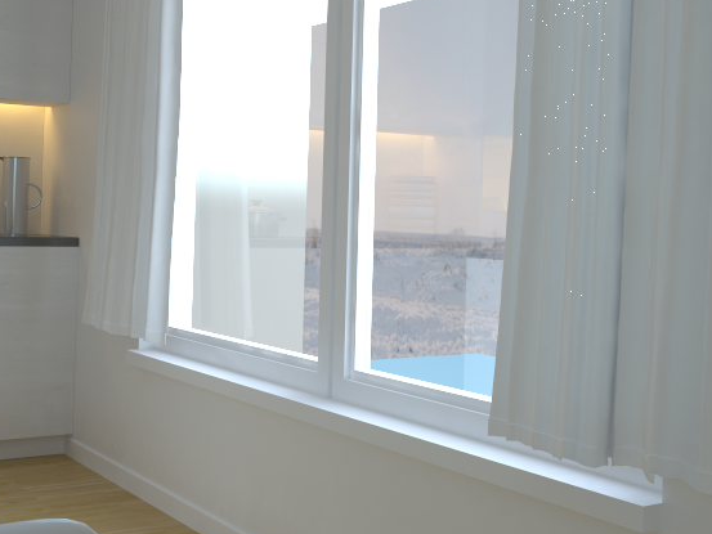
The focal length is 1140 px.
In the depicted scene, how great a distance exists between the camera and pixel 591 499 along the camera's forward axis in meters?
2.22

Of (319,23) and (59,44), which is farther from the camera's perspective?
(59,44)

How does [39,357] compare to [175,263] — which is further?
[39,357]

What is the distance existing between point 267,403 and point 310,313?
296 mm

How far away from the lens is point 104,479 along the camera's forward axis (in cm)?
472

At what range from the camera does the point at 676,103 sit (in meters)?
1.95

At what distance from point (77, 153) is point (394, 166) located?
245 cm

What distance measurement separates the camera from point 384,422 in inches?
116

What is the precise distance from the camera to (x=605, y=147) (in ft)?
6.82

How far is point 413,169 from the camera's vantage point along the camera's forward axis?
3.00 metres

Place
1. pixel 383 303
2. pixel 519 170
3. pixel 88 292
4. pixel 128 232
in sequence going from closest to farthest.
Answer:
pixel 519 170 < pixel 383 303 < pixel 128 232 < pixel 88 292

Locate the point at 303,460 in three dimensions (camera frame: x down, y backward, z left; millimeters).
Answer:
(549, -3331, 147)

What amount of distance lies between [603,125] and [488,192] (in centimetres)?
66

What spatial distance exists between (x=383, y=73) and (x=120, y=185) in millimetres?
1513

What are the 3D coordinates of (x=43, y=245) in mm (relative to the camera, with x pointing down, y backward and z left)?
(-99, -5021, 1330)

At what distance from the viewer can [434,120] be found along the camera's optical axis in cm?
292

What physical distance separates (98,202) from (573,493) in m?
2.89

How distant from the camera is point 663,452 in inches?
76.4

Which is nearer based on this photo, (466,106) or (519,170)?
(519,170)

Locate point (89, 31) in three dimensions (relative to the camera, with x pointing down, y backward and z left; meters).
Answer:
(-1.03, -5.02, 1.15)

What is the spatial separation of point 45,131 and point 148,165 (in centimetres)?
160

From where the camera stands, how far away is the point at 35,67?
16.9ft

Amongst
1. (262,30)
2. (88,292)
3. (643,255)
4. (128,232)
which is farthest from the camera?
(88,292)
